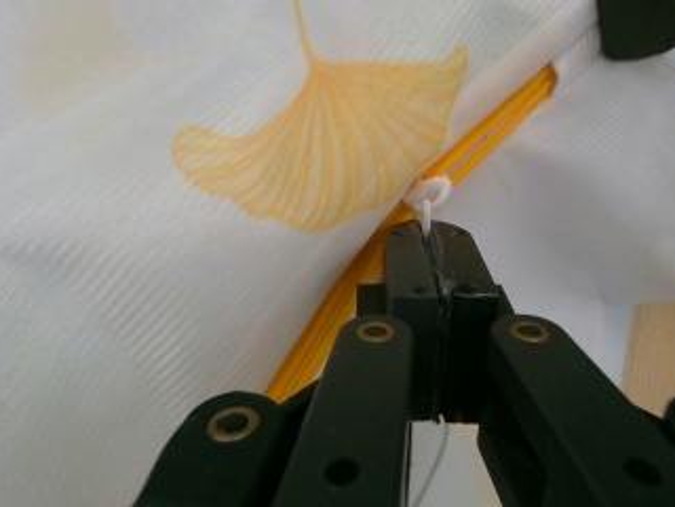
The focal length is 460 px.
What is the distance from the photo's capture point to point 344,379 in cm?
6.3

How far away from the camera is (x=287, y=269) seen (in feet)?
0.33

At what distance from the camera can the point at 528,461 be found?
65mm

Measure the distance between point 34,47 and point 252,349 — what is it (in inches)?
4.34

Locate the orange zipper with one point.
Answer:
[477, 132]

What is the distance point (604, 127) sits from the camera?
144 millimetres

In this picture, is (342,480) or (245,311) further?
(245,311)

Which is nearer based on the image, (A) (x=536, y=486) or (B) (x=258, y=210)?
(A) (x=536, y=486)

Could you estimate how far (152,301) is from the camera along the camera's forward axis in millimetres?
93

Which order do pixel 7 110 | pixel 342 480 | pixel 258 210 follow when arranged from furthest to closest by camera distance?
pixel 7 110 → pixel 258 210 → pixel 342 480

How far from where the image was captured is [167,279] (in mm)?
93

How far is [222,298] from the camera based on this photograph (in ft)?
0.32

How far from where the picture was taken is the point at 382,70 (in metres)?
0.10

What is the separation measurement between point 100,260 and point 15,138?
0.07 m

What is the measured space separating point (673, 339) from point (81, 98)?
0.25 m

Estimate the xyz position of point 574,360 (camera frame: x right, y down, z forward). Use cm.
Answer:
(3.4, 1.5, 6.2)

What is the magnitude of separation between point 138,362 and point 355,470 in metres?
0.06

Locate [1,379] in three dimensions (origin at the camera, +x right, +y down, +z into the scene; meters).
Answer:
(-0.078, 0.029, 0.113)
